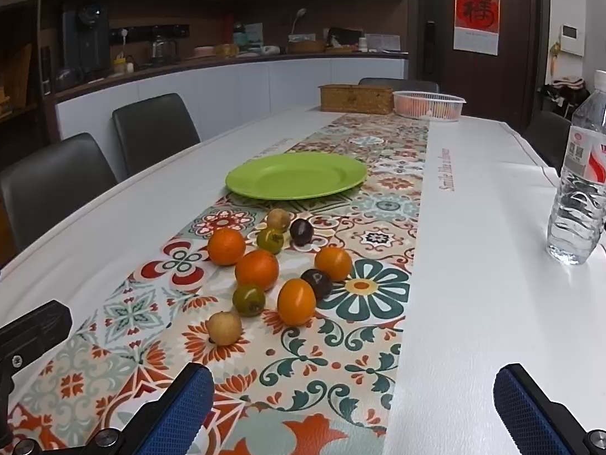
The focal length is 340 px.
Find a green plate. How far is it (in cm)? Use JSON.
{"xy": [301, 175], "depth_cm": 55.0}
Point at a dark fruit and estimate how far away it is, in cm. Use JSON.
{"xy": [319, 283], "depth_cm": 28.2}
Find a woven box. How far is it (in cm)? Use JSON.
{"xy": [338, 97], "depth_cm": 112.8}
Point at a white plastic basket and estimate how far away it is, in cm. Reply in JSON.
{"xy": [415, 104], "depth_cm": 104.4}
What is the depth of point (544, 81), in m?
1.866
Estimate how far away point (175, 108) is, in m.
1.149
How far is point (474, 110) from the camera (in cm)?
227.1
